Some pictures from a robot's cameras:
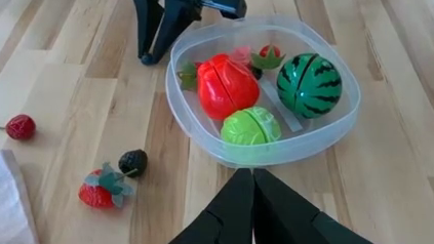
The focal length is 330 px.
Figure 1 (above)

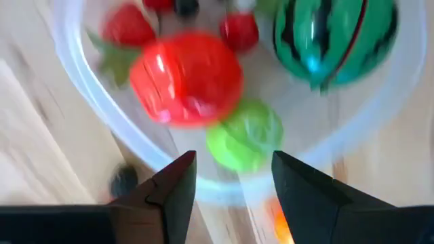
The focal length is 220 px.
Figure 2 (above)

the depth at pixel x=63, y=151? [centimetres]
~17.9 cm
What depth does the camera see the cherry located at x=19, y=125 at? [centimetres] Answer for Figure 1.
~32.2 cm
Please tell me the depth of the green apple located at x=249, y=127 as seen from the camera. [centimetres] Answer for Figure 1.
~28.1 cm
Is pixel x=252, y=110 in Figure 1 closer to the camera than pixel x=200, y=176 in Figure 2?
nope
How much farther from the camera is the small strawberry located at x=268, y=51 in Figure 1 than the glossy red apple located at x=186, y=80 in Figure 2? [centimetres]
24.5 cm
